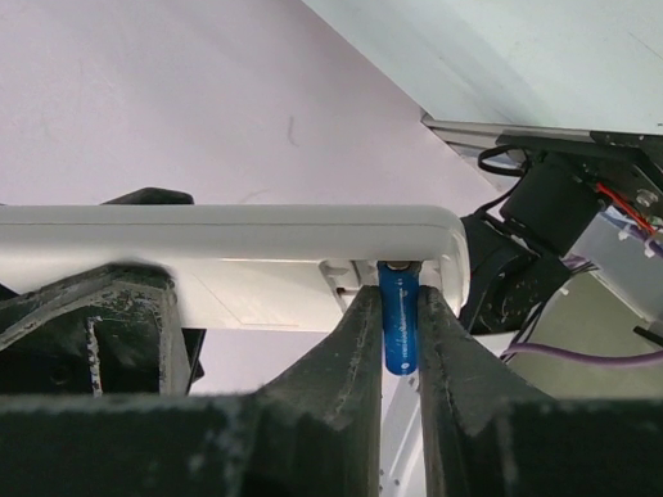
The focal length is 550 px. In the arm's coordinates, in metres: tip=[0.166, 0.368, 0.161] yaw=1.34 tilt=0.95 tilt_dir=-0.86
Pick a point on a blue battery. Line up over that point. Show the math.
Blue battery: at (398, 317)
Spot straight below the gripper: above the picture
Offset right in the picture ≈ 0.002 m
Offset up in the picture ≈ 0.019 m (measured parallel to the ground, though from here the point appears below the landing spot)
Picture right, in the arm's axes = (cos(yaw), sin(yaw)) = (cos(1.34), sin(1.34)) = (0.229, 0.973)
Picture up, in the arm's axes = (-sin(yaw), cos(yaw)) = (-0.973, 0.229)
Move = offset right × picture right + offset up × picture up = 0.002 × (0.229, 0.973) + 0.019 × (-0.973, 0.229) = (-0.018, 0.006) m
Goal = tip + move = (0.166, 0.368) + (-0.018, 0.006) = (0.148, 0.374) m
Length of the move = √((-0.018)² + 0.006²) = 0.019 m
Lined up before the move (within 0.02 m)? 0.019 < 0.02, so yes
